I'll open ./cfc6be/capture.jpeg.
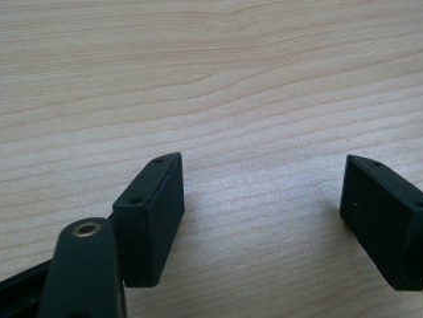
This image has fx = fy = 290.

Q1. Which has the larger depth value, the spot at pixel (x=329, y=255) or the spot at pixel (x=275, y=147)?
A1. spot at pixel (x=275, y=147)

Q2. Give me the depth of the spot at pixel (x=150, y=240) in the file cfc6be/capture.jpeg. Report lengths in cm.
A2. 6.8

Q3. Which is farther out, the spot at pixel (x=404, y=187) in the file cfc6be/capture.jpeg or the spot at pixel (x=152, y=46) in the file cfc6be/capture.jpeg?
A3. spot at pixel (x=152, y=46) in the file cfc6be/capture.jpeg

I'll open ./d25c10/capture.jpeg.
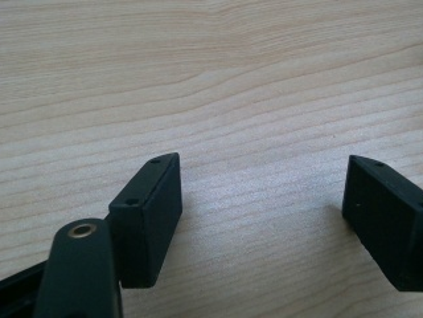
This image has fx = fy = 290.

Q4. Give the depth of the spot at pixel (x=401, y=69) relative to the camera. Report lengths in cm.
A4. 14.0

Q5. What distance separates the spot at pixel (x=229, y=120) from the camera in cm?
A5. 13.1

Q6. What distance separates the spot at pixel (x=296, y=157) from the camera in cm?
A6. 12.0

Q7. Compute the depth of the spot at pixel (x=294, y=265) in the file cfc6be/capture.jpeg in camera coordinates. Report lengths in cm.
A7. 9.9

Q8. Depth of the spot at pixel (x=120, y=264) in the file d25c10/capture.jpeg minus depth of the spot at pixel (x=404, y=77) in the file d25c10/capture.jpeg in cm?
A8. -6.7

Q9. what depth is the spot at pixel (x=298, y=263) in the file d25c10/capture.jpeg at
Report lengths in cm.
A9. 9.9

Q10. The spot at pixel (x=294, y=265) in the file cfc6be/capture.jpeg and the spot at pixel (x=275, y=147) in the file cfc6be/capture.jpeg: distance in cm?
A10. 4.9

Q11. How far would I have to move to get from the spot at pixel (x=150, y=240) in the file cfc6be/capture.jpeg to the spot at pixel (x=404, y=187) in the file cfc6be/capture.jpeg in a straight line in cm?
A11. 6.5

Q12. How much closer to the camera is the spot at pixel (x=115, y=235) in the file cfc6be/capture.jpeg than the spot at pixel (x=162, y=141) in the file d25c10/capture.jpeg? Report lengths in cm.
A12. 5.9

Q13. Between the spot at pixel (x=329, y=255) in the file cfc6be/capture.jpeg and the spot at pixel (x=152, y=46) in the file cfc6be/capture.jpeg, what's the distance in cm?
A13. 13.4

